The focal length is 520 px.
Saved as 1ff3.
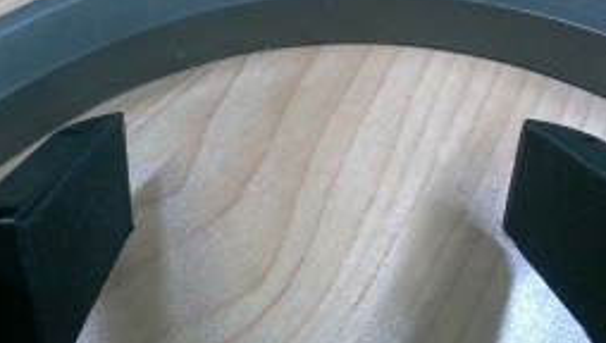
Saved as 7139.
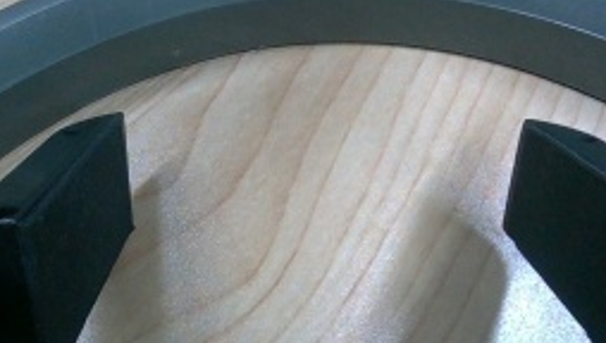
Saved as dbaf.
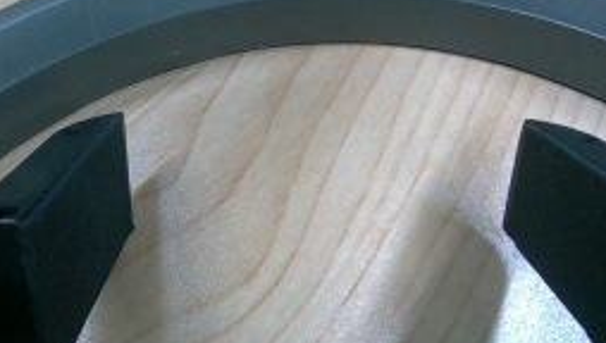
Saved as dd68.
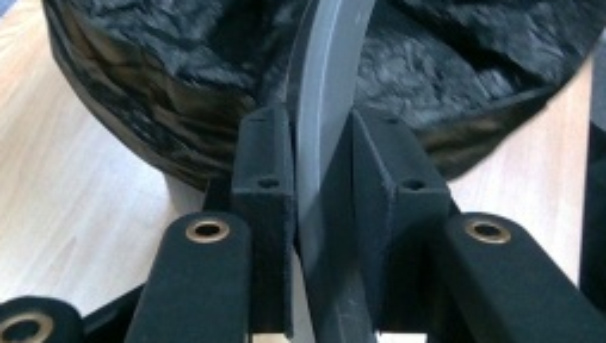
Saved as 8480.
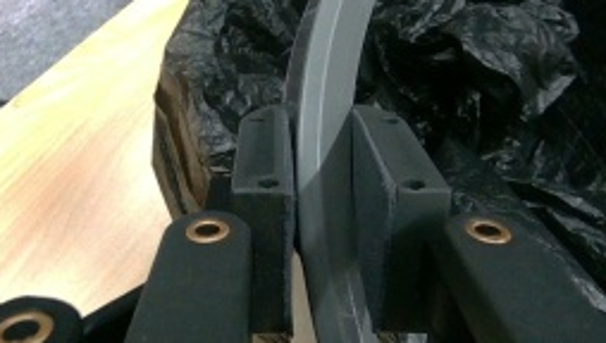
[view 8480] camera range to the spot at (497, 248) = 71 millimeters.
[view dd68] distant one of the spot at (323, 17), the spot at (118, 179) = The spot at (118, 179).
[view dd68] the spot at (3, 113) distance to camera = 457 millimeters.
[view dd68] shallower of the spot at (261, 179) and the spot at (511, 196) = The spot at (261, 179).
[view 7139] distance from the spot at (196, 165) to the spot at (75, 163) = 40 millimeters.
